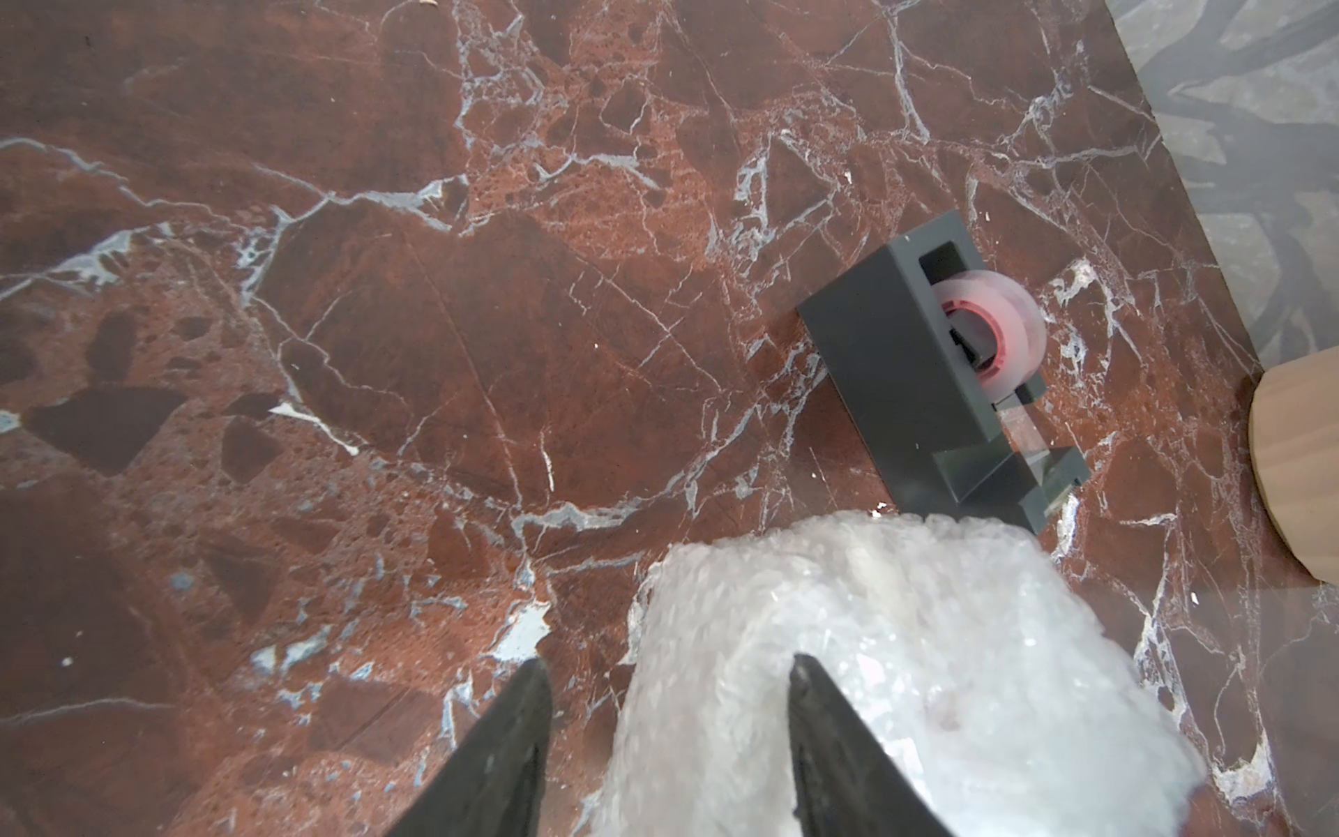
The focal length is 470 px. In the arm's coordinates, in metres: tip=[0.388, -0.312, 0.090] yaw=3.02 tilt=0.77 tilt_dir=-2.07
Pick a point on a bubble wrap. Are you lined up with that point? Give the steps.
Bubble wrap: at (978, 669)
Where the gripper would land if lowered straight down: (592, 620)
Error right in the picture ≈ 0.063 m
Error up in the picture ≈ 0.001 m
Picture right, in the arm's axes = (cos(yaw), sin(yaw)) = (cos(3.02), sin(3.02)) = (-0.993, 0.121)
Picture up, in the arm's axes = (-sin(yaw), cos(yaw)) = (-0.121, -0.993)
Move = error right × picture right + error up × picture up = 0.063 × (-0.993, 0.121) + 0.001 × (-0.121, -0.993) = (-0.063, 0.007) m
Target = tip + move = (0.388, -0.312) + (-0.063, 0.007) = (0.325, -0.305) m
Length of the move = √((-0.063)² + 0.007²) = 0.063 m
Lined up (within 0.02 m)? 0.063 ≥ 0.02, so no
